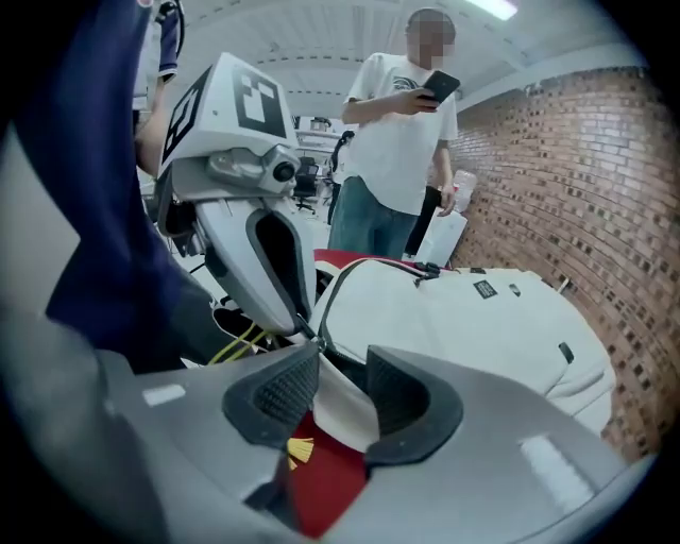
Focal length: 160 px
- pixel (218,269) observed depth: 102 mm.
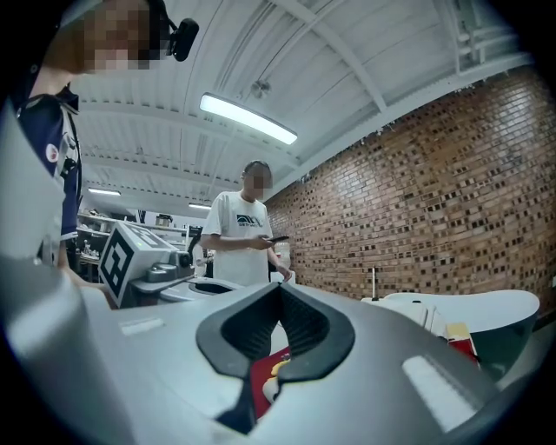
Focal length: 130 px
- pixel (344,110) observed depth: 1397 mm.
